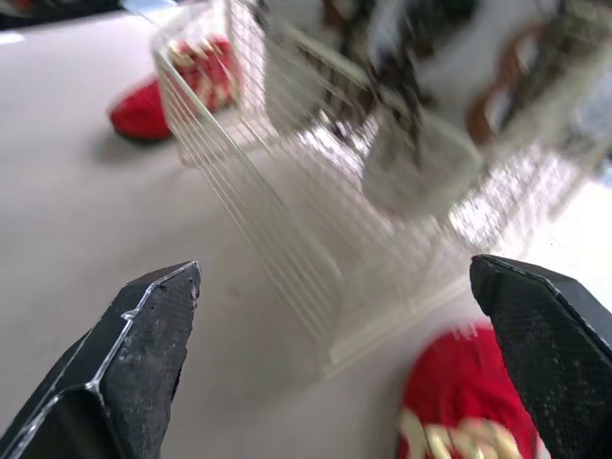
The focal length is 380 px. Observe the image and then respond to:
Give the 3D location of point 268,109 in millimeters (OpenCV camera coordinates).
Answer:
(-30, -100, 310)

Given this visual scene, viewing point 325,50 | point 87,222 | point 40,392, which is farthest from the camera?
point 87,222

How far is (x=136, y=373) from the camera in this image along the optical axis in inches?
2.63

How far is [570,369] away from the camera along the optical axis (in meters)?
0.065

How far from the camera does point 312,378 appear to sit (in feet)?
0.751

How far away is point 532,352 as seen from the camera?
76mm

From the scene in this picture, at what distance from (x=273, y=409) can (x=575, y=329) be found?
0.186m

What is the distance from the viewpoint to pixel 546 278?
2.95 inches

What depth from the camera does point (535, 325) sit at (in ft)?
0.247

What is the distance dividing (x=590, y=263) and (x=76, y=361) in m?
0.350

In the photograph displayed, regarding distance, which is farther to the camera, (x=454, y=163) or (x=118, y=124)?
(x=118, y=124)

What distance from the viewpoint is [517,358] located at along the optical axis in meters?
0.081

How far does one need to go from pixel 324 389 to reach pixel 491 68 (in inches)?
7.45

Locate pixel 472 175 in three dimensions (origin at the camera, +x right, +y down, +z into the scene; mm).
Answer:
(73, -24, 163)

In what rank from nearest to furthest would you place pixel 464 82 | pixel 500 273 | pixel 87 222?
1. pixel 500 273
2. pixel 464 82
3. pixel 87 222

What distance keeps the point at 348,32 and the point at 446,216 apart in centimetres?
11.7

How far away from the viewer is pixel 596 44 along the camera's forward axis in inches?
6.04

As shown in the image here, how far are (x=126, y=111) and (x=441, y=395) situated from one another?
13.62 inches

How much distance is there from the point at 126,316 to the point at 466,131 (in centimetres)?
15.8

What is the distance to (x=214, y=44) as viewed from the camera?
0.370 meters

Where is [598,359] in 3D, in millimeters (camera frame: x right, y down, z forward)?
(49, 21, 61)

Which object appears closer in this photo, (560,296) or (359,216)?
(560,296)

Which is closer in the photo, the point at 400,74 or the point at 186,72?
the point at 400,74
